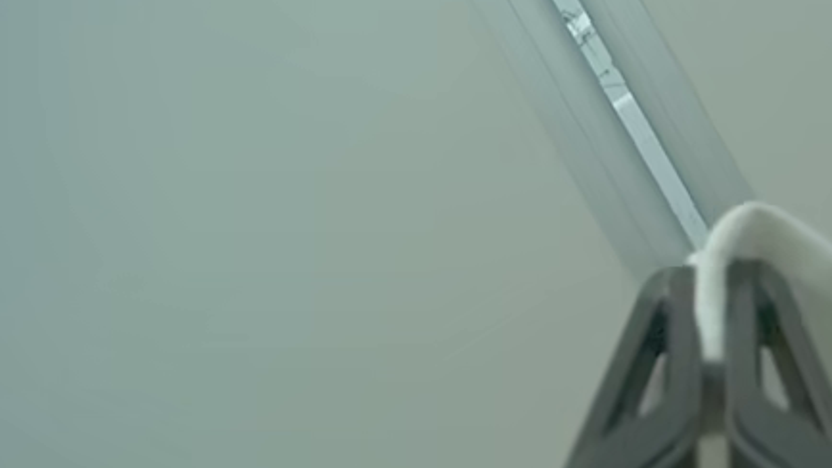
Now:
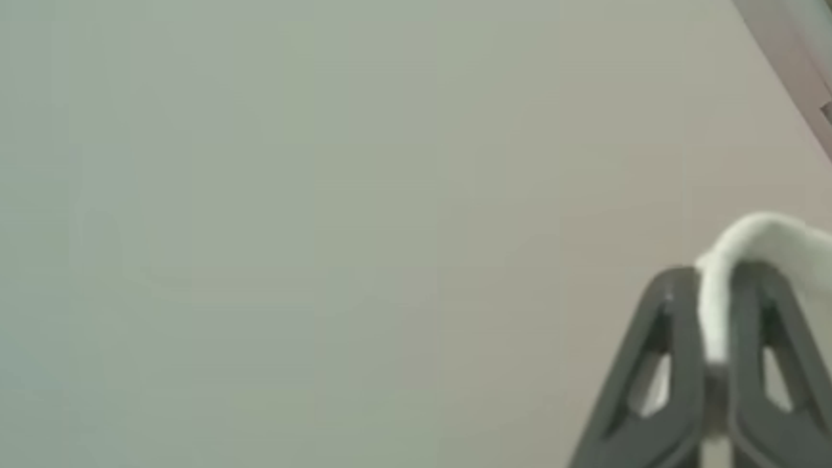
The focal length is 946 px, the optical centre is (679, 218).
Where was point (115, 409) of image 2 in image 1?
out of view
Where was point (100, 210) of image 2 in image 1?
out of view
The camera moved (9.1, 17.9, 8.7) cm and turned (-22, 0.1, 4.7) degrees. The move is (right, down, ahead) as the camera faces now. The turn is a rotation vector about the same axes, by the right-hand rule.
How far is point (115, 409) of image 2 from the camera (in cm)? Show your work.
Same point in image 1: out of view, so can't triangulate
Depth ≈ 72.6 cm
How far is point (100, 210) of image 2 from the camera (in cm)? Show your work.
Same point in image 1: out of view, so can't triangulate
Depth ≈ 64.7 cm
